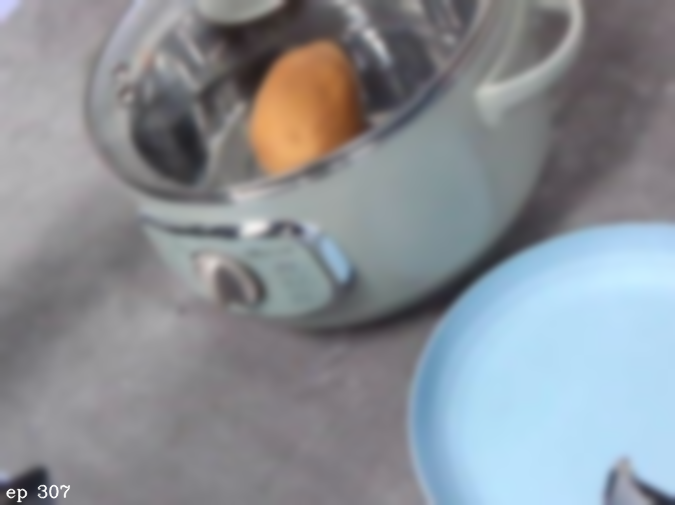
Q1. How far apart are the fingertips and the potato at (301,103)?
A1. roughly 33.8 centimetres

